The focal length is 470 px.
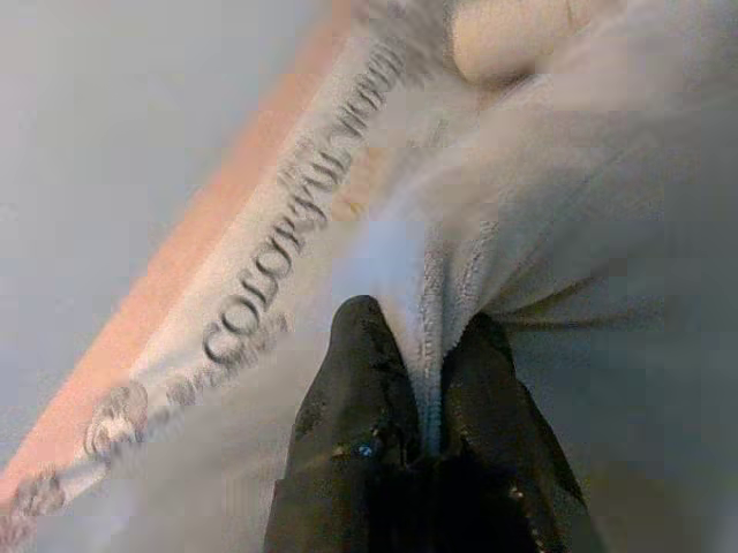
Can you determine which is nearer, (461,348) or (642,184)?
(461,348)

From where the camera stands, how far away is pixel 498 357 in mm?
68

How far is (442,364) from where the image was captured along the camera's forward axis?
0.067 meters

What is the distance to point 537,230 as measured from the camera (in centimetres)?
7.9

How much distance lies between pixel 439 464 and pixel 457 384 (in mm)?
11

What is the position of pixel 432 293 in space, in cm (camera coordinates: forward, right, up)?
(7.1, 0.9, -0.3)

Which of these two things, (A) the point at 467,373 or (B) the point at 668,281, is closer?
(A) the point at 467,373

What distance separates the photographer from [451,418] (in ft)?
0.205

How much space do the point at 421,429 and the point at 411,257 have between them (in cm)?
2.6

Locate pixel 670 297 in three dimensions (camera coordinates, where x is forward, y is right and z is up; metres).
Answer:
(0.100, 0.065, -0.005)

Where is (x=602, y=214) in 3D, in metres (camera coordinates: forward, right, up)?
(0.091, 0.045, 0.012)

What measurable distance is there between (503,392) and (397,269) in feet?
0.079

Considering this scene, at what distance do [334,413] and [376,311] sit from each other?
1.8cm

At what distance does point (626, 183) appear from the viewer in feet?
0.321

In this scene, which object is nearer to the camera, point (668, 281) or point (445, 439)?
point (445, 439)

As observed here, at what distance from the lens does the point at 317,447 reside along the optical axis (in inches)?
2.40

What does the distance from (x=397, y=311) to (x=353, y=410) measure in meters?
0.017

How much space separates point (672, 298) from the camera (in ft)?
0.330

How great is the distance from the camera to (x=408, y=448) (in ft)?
0.201

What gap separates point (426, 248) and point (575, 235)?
0.031 m

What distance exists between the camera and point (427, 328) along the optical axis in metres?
0.069
